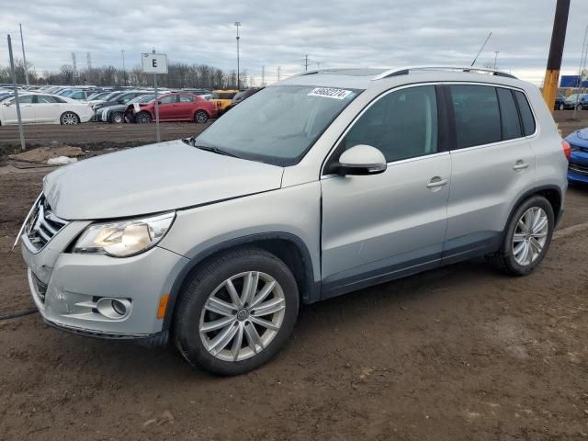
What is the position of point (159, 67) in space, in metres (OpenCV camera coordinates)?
(-3.02, -3.43, 11.61)

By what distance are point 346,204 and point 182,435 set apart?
1.66 m

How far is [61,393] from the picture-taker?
2963 mm

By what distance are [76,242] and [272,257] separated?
3.56ft

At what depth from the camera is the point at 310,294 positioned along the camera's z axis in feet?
11.0

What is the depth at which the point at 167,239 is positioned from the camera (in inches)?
106

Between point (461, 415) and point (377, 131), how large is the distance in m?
1.87

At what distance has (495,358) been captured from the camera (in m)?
3.40

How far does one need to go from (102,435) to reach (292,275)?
4.48 feet

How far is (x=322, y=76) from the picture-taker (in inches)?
164

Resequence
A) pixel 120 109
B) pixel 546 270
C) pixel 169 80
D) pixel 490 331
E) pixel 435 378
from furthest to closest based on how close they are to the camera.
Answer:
1. pixel 169 80
2. pixel 120 109
3. pixel 546 270
4. pixel 490 331
5. pixel 435 378

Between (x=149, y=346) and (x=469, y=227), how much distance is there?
8.56 feet

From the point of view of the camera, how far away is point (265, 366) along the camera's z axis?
3.28 m

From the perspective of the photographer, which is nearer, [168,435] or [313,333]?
[168,435]

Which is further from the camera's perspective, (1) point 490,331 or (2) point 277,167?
(1) point 490,331

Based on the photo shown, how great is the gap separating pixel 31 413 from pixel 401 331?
2.41 metres

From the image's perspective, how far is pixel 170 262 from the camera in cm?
270

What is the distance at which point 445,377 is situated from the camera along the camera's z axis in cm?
318

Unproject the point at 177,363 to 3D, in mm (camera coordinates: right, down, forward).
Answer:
(-746, 917, 3322)

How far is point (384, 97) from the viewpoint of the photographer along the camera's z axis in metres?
3.61

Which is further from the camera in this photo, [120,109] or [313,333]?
[120,109]

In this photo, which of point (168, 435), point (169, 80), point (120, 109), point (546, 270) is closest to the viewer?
point (168, 435)

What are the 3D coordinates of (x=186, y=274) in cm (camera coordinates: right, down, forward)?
(-58, 29, 278)
